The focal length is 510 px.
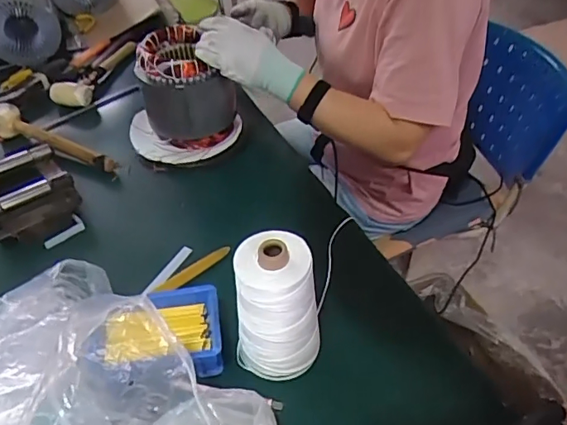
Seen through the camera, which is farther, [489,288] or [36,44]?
[489,288]

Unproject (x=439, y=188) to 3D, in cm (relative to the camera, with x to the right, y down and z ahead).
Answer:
(33.8, -5.1, 110.1)

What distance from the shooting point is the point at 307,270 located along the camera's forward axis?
50.2 cm

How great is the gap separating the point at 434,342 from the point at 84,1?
4.196ft

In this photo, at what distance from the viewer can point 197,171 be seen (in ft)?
2.77

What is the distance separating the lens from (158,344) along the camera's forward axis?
17.93 inches

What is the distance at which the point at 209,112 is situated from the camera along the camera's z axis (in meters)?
0.88

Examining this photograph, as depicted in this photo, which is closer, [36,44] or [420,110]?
[420,110]

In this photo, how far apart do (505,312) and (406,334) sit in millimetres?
1082

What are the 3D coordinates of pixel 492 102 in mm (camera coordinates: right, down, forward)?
(540, -284, 1321)

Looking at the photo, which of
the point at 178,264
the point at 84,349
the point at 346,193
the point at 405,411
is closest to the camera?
the point at 84,349

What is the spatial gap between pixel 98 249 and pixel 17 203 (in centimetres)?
13.6

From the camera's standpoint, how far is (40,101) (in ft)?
3.37

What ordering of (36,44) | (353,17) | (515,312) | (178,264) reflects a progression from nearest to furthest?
1. (178,264)
2. (353,17)
3. (36,44)
4. (515,312)

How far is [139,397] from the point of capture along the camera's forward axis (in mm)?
464

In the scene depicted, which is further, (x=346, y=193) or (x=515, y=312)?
(x=515, y=312)

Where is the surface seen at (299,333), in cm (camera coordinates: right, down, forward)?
(1.7, 12.9, 54.4)

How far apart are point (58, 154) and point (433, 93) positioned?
0.64m

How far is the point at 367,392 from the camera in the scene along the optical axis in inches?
23.63

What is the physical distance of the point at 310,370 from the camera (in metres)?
0.60

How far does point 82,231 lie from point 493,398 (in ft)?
2.00

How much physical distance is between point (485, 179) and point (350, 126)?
56.6cm

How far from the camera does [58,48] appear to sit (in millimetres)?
1191
